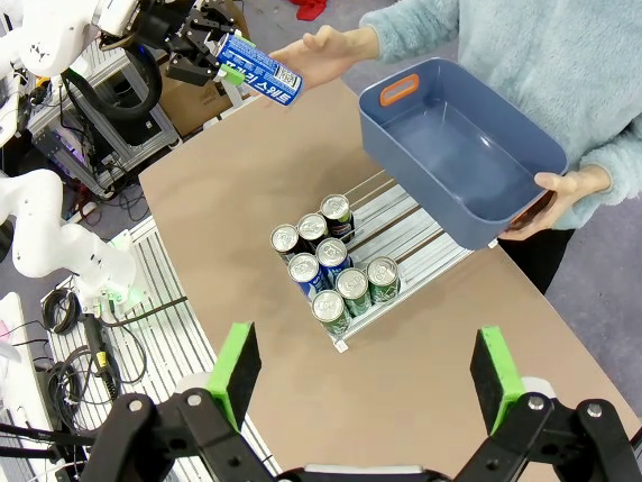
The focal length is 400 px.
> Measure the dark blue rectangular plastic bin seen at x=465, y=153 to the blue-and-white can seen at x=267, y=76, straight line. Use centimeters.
32.0 centimetres or so.
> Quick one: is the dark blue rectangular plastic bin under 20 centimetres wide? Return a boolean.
False
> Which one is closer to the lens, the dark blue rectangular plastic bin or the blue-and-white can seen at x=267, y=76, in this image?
The blue-and-white can is closer to the camera.
